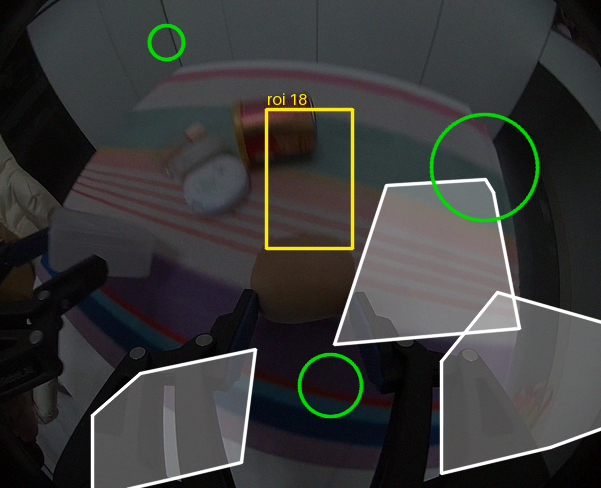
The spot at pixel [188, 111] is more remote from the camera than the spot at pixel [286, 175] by 5.5 cm.
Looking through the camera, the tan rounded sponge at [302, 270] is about 11.7 cm away.
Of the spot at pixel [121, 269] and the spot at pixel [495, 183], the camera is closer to the spot at pixel [121, 269].
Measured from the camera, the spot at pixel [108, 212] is 18.6 cm away.
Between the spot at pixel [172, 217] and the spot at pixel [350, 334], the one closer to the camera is the spot at pixel [350, 334].
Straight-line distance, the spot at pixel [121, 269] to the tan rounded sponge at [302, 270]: 11.7 cm.
